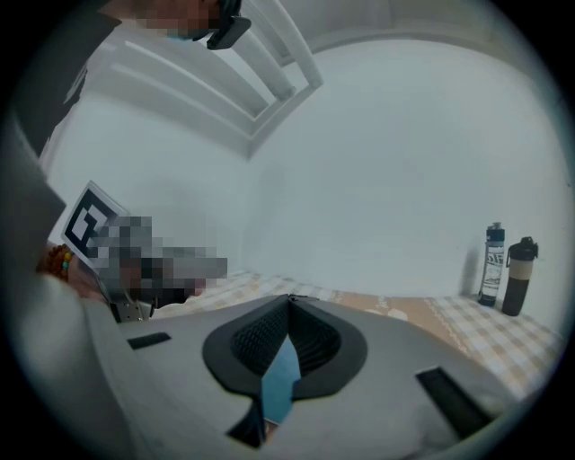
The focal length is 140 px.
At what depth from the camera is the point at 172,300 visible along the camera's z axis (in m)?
0.14

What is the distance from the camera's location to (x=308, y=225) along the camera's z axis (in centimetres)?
57.5

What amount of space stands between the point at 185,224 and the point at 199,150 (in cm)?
36.5

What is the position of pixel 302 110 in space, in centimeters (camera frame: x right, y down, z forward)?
(8.2, -65.9, 62.8)

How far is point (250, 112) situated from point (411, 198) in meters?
1.10

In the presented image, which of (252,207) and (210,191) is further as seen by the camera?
(252,207)

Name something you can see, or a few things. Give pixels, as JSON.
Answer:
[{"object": "blue cover", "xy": [279, 383]}]

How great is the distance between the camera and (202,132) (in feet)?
1.78

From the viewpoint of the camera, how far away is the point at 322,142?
56.1 cm

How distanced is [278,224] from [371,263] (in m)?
0.43

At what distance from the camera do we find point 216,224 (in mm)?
644

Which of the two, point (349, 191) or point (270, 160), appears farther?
point (270, 160)

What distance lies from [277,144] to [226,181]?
0.35 m

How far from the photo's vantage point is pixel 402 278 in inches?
15.03

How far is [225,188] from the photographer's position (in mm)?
681

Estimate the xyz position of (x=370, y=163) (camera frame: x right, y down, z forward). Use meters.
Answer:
(0.326, -0.249, 0.458)

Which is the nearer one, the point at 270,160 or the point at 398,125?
the point at 398,125

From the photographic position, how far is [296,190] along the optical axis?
61.5cm
